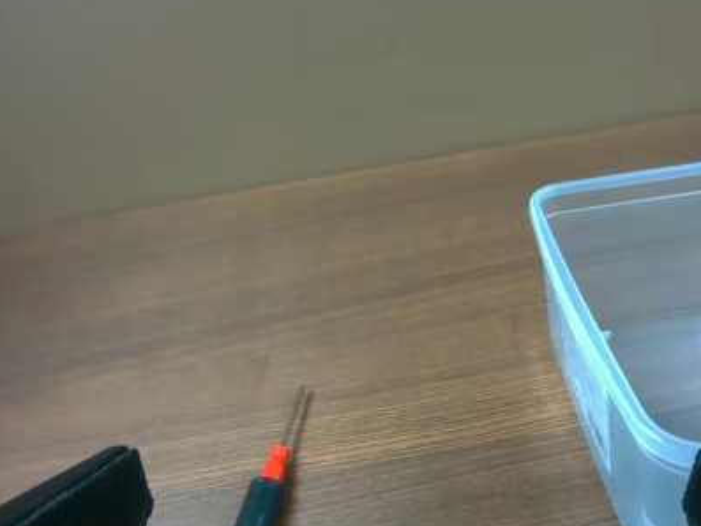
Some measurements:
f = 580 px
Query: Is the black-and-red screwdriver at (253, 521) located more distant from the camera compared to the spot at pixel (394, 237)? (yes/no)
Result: no
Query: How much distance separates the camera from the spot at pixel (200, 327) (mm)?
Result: 440 mm
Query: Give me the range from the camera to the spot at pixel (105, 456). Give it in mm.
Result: 91 mm
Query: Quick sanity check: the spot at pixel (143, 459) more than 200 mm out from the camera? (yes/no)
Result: yes
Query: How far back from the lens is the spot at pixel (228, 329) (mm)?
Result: 430 mm
